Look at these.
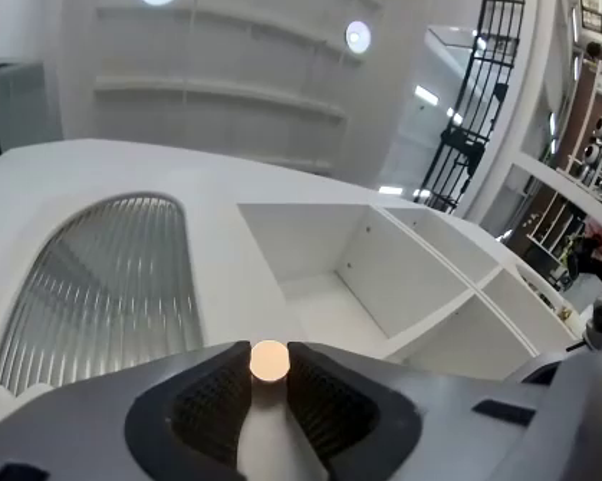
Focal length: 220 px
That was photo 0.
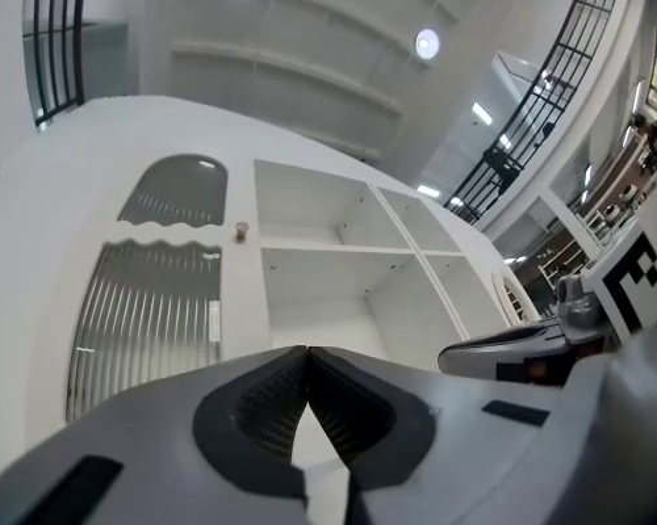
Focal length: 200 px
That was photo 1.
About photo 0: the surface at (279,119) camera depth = 4.18 meters
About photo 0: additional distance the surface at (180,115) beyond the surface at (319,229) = 2.69 meters
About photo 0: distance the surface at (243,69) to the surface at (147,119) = 1.99 meters
